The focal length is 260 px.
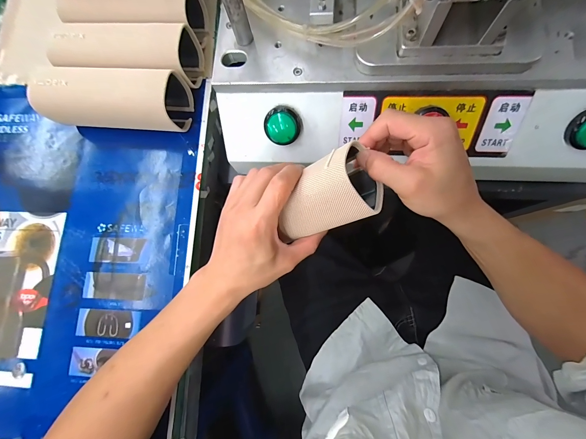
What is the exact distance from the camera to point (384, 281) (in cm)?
49.0

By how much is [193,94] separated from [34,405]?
437mm

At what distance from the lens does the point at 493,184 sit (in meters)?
0.377

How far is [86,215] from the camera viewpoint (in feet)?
1.162

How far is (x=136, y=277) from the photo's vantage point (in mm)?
333

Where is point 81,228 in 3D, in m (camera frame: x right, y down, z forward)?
(-0.287, 0.012, 0.349)

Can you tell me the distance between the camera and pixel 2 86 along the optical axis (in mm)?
417

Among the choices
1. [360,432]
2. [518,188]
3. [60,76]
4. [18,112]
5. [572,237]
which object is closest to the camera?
[360,432]

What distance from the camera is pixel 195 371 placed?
33.3 cm

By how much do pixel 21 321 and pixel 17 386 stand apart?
0.076 m

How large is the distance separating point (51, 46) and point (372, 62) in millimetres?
406

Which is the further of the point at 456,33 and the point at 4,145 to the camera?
the point at 4,145

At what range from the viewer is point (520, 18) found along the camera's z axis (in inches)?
9.73

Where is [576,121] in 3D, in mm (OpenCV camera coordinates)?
(309, -107, 281)

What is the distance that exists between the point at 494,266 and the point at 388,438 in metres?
0.204

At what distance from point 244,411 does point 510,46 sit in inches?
40.78

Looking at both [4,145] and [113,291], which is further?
[4,145]

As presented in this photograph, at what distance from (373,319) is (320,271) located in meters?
0.122

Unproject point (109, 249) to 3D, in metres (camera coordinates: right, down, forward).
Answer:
(-0.245, 0.040, 0.343)

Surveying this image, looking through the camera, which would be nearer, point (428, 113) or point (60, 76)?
point (428, 113)

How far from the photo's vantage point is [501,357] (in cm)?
41.1

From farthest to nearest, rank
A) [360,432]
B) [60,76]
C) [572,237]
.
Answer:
[572,237], [60,76], [360,432]

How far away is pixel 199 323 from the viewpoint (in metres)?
0.263
